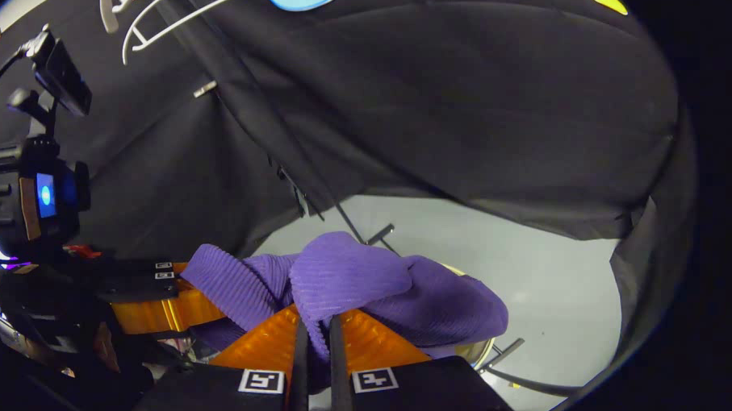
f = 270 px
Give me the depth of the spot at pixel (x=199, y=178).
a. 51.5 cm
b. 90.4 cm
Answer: b. 90.4 cm
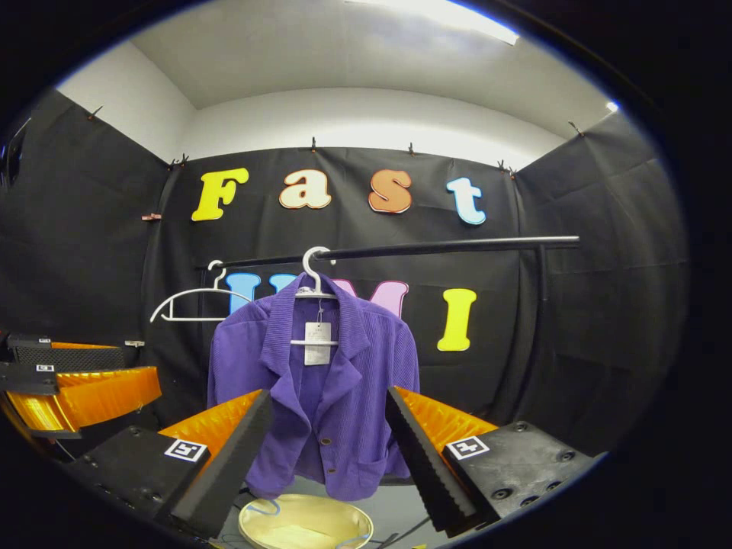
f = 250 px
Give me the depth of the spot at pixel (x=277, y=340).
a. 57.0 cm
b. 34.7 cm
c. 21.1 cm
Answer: b. 34.7 cm
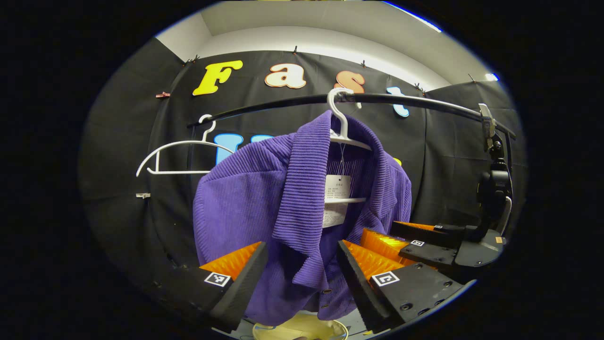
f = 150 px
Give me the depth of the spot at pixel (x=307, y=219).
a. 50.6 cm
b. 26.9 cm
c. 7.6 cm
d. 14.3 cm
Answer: d. 14.3 cm
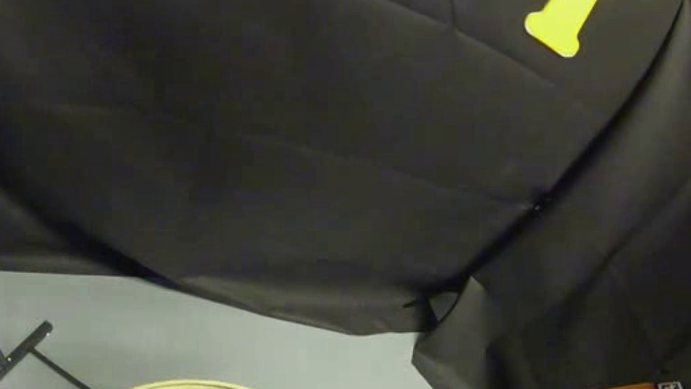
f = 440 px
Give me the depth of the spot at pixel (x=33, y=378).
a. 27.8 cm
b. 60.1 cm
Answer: b. 60.1 cm
